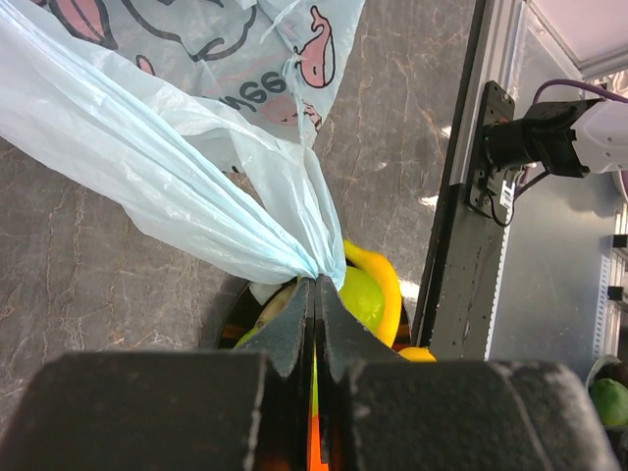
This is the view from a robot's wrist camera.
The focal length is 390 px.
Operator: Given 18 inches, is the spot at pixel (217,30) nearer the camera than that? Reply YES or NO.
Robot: YES
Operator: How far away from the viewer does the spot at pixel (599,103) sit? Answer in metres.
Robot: 0.413 metres or so.
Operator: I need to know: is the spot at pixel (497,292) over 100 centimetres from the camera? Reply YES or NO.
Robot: NO
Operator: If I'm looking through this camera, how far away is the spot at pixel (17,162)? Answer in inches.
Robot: The camera is 10.0 inches from the spot at pixel (17,162).
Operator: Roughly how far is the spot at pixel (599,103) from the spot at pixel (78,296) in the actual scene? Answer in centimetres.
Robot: Roughly 53.1 centimetres in a straight line.
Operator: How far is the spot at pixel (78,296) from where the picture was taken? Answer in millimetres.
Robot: It's about 271 millimetres away.
